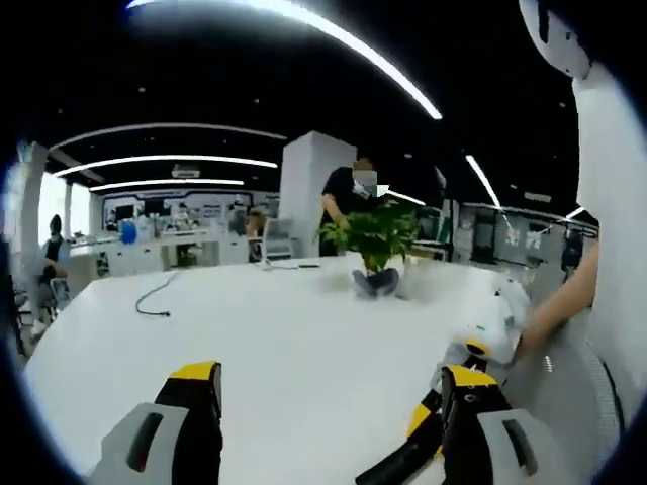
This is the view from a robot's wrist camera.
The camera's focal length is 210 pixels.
From the viewpoint, the spot at (217, 154) is farther than the spot at (306, 168) by approximately 2.1 ft.
The 3D distance between the spot at (275, 203) and the spot at (306, 168) comes to 5.2 ft.
Depth-wise, of the spot at (226, 221) and the spot at (275, 203), the nearer is the spot at (226, 221).
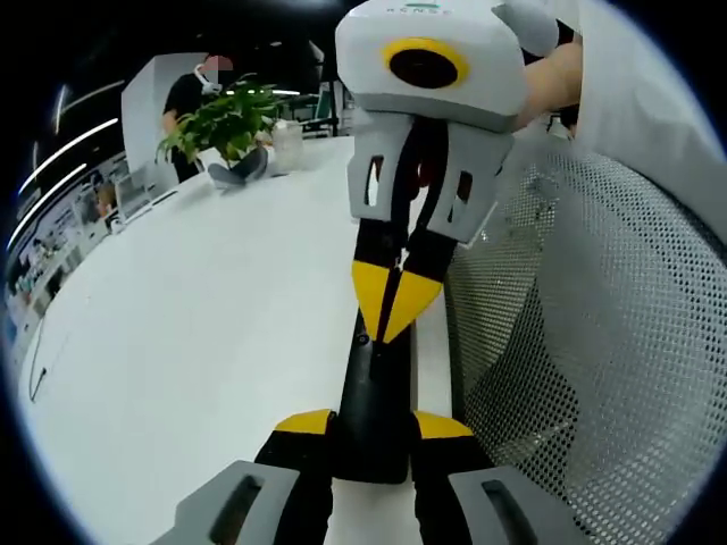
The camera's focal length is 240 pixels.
From the viewpoint, the spot at (255, 262) is farther than the spot at (303, 420) by approximately 0.5 ft.
The 3D distance between the spot at (535, 265) and the spot at (298, 271) comes to 0.7 ft.
Depth-wise, of the spot at (420, 366) and the spot at (273, 176), the nearer is the spot at (420, 366).
